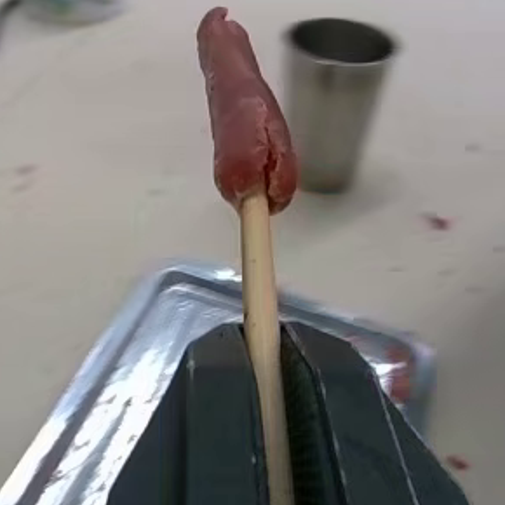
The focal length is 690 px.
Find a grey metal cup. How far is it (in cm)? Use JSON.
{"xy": [324, 91], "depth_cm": 37.0}
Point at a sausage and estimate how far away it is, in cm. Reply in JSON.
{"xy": [255, 155], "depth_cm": 11.4}
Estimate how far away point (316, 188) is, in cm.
40.4
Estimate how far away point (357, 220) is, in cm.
38.4
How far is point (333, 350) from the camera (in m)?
0.083
